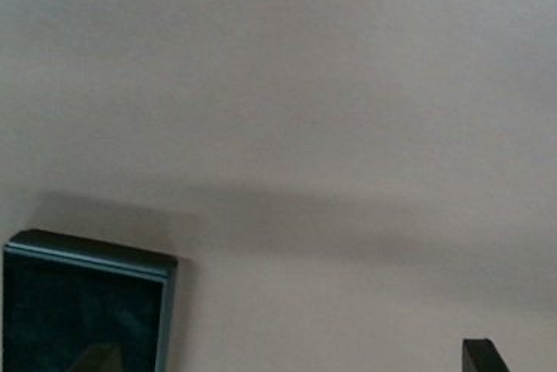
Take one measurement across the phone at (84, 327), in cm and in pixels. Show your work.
Real size ~ 7.2 cm
Edges: (2, 313), (167, 342)
Apparent size = sqrt((167 - 2)**2 + (342 - 313)**2) = 168 px
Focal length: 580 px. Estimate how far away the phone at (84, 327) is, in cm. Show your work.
Depth = focal length * real size / apparent size = 580 * 7.2 / 168 = 24.9 cm
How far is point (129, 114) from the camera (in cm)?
24.0
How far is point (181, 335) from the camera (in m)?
0.267
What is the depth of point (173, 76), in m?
0.234
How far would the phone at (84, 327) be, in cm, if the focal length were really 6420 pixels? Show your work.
Depth = focal length * real size / apparent size = 6420 * 7.2 / 168 = 275.1 cm
